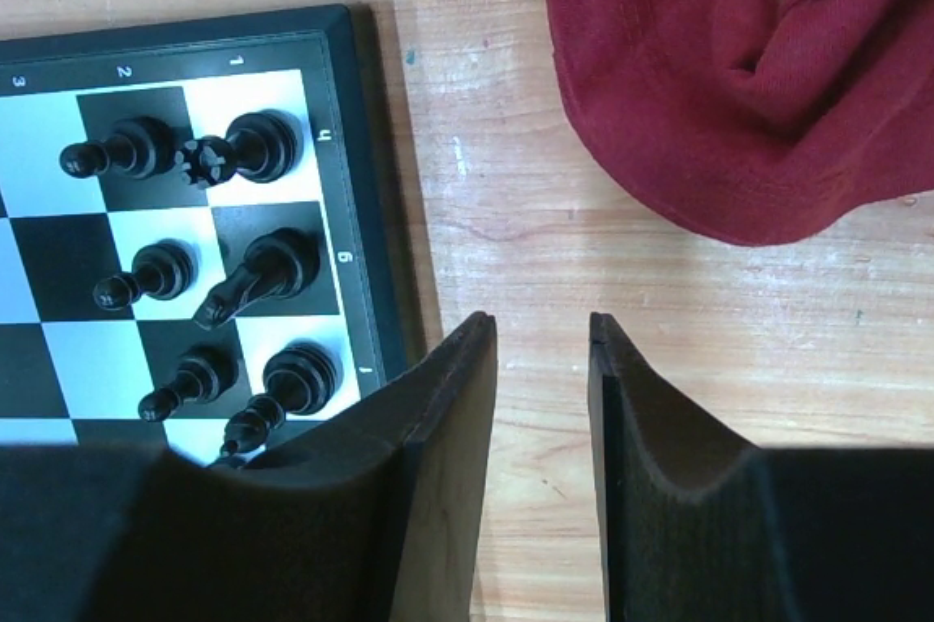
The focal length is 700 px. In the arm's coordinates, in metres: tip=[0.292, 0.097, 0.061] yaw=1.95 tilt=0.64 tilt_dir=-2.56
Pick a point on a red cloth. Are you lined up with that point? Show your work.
Red cloth: pixel (887, 73)
Where the gripper would land if lowered vertically: (572, 272)
Offset right in the image ~ 0.063 m
Offset up in the image ~ 0.053 m
Image right, in the arm's axes = (cos(yaw), sin(yaw)) = (cos(1.95), sin(1.95)) = (-0.370, 0.929)
Image up, in the arm's axes = (-sin(yaw), cos(yaw)) = (-0.929, -0.370)
Move = offset right * image right + offset up * image up = 0.063 * (-0.370, 0.929) + 0.053 * (-0.929, -0.370) = (-0.073, 0.039) m
Target = tip + move = (0.292, 0.097) + (-0.073, 0.039) = (0.219, 0.136) m
Distance to move = sqrt((-0.073)**2 + 0.039**2) = 0.083 m
Lined up (within 0.02 m)? 0.083 >= 0.02, so no
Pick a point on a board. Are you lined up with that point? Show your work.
Board: pixel (21, 366)
Where the gripper would land if lowered vertically: (572, 272)
Offset right in the image ~ -0.165 m
Offset up in the image ~ -0.032 m
Image right, in the arm's axes = (cos(yaw), sin(yaw)) = (cos(1.95), sin(1.95)) = (-0.370, 0.929)
Image up, in the arm's axes = (-sin(yaw), cos(yaw)) = (-0.929, -0.370)
Move = offset right * image right + offset up * image up = -0.165 * (-0.370, 0.929) + (-0.032) * (-0.929, -0.370) = (0.091, -0.141) m
Target = tip + move = (0.292, 0.097) + (0.091, -0.141) = (0.383, -0.044) m
Distance to move = sqrt(0.091**2 + (-0.141)**2) = 0.168 m
Lined up (within 0.02 m)? 0.168 >= 0.02, so no
